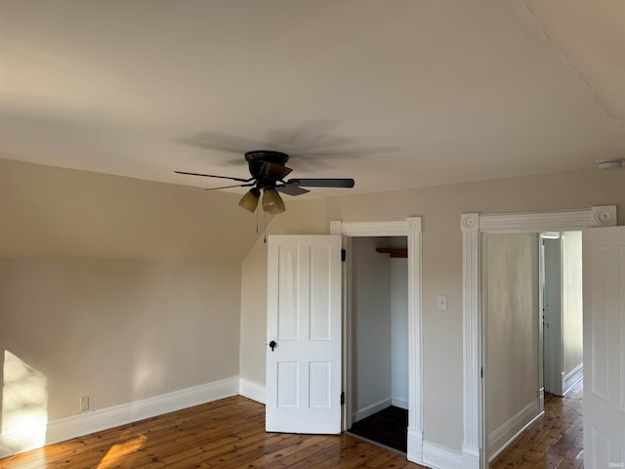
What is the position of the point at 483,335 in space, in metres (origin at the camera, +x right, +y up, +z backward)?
(1.43, -0.84, -3.41)

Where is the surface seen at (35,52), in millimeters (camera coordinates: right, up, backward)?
(-880, 579, -1299)

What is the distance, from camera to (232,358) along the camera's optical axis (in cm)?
544

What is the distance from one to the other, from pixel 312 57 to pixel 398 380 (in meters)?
4.69

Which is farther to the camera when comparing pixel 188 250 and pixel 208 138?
pixel 188 250

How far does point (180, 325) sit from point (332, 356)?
193 cm

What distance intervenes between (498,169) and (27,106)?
2886 mm

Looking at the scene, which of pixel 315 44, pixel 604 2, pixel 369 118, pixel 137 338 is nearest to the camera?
pixel 604 2

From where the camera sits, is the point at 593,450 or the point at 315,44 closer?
the point at 315,44

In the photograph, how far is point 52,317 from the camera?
4012mm

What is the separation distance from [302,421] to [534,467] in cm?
221

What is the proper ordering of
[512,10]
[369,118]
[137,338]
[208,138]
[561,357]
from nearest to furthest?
[512,10] < [369,118] < [208,138] < [137,338] < [561,357]

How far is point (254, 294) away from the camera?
5.35 m

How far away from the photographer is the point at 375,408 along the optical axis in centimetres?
493

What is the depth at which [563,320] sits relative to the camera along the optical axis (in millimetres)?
5613

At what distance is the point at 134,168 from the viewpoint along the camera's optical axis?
320 centimetres

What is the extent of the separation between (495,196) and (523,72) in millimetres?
2109

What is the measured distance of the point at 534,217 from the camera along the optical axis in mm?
3127

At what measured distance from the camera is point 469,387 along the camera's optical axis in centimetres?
343

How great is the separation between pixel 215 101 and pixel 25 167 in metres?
2.24

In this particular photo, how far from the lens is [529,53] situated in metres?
1.25

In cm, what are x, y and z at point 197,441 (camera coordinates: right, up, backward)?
(-114, -205, -407)
